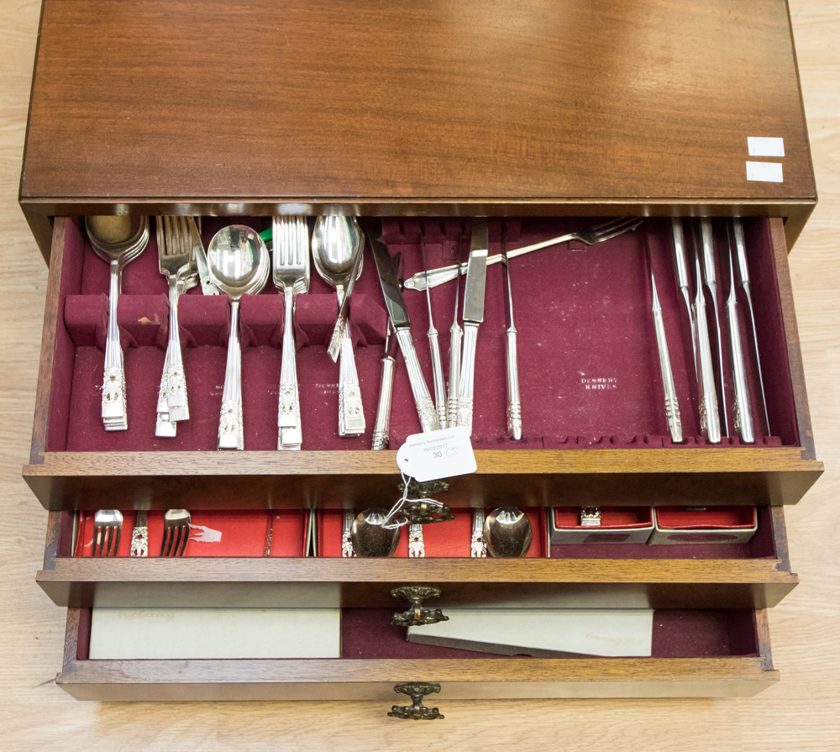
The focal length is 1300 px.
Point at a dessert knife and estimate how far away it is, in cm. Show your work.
Location: (738, 360)
Edges: (727, 223), (747, 442)
Size in the image = √((747 - 727)² + (442 - 223)²) = 220 px
Physical size ≈ 17.6 cm
Distance from the camera = focal length × physical size / size in the image = 1300 × 17.6 / 220 = 104.0 cm
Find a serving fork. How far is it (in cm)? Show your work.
Location: (496, 259)
Edges: (405, 284), (642, 218)
Size in the image = √((642 - 405)² + (284 - 218)²) = 246 px
Physical size ≈ 21.2 cm
Distance from the camera = focal length × physical size / size in the image = 1300 × 21.2 / 246 = 112.0 cm
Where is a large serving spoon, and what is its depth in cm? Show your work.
Location: (236, 281)
Edges: (229, 448), (239, 224)
Size in the image = √((239 - 229)² + (448 - 224)²) = 224 px
Physical size ≈ 18.7 cm
Distance from the camera = focal length × physical size / size in the image = 1300 × 18.7 / 224 = 108.5 cm
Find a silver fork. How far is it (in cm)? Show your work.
Location: (290, 288)
Edges: (288, 449), (291, 218)
Size in the image = √((291 - 288)² + (449 - 218)²) = 231 px
Physical size ≈ 19.4 cm
Distance from the camera = focal length × physical size / size in the image = 1300 × 19.4 / 231 = 109.2 cm
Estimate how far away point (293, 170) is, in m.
1.028
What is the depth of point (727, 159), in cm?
104.1
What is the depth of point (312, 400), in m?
1.063
